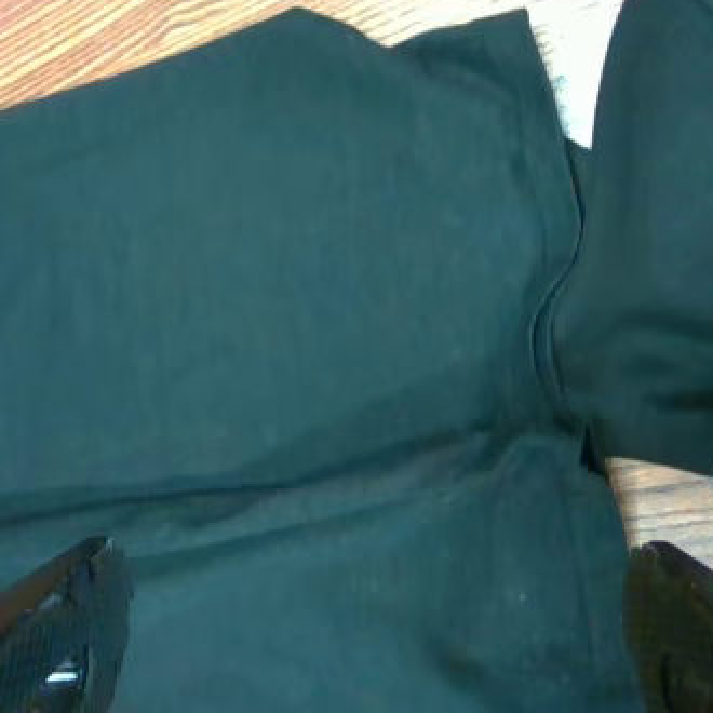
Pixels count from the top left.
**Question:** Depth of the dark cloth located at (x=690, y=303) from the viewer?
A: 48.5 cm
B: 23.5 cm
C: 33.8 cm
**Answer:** B

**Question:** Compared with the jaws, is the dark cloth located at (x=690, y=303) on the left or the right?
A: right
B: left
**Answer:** A

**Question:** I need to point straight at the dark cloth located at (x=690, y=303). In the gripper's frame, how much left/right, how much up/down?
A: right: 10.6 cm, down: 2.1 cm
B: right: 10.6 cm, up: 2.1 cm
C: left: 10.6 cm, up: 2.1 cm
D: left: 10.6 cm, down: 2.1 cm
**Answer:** A

